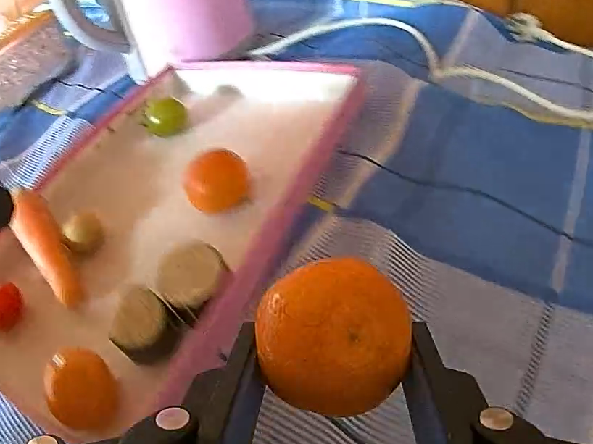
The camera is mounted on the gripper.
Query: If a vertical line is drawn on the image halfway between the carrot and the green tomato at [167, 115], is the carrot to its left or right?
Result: left
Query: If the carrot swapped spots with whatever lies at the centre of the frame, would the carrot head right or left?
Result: right
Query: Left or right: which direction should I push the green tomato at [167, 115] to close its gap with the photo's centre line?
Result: right
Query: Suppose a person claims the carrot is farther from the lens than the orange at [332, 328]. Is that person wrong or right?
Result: right
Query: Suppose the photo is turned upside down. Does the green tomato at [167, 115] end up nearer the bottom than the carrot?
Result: yes
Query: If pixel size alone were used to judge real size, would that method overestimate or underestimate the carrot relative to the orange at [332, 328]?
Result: underestimate
